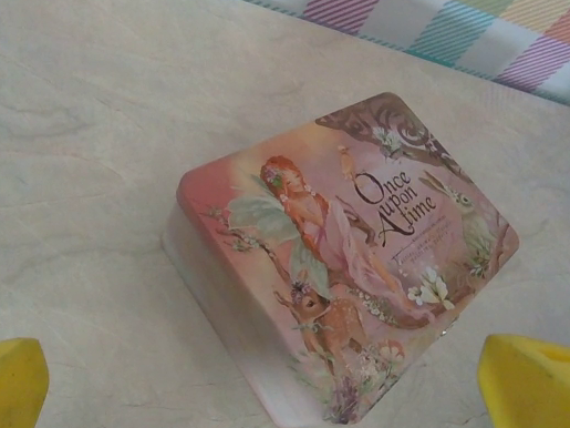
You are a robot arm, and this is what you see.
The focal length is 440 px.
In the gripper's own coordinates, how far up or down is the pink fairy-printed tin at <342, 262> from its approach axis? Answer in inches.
It's 3.7 in down in the gripper's frame.
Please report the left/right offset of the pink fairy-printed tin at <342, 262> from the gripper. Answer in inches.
Probably 2.2 in to the right.
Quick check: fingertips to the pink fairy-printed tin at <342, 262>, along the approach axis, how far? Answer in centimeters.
Estimated 17.2 cm.
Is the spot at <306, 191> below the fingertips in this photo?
No.
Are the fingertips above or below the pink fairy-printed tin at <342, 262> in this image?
The fingertips appear below the pink fairy-printed tin at <342, 262> in the image.
